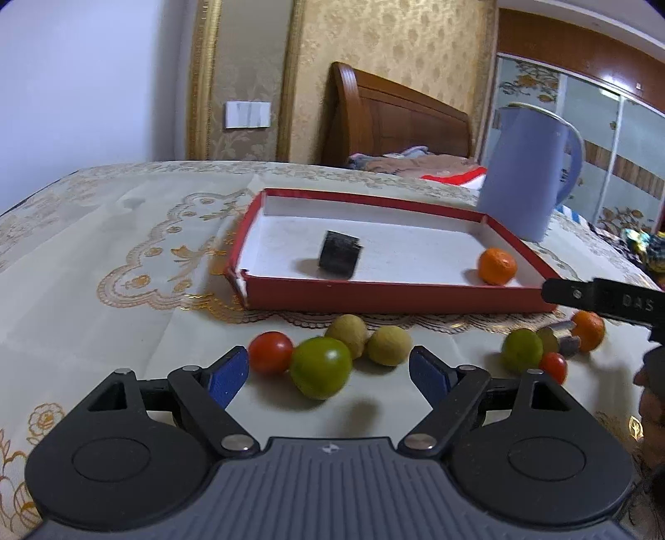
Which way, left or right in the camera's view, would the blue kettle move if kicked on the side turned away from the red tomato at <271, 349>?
left

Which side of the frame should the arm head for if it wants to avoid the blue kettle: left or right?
left

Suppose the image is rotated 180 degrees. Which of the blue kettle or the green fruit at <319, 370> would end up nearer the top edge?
the green fruit

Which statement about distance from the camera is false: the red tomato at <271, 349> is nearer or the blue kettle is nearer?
the blue kettle is nearer

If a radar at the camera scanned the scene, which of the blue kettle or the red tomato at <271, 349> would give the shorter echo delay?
the red tomato

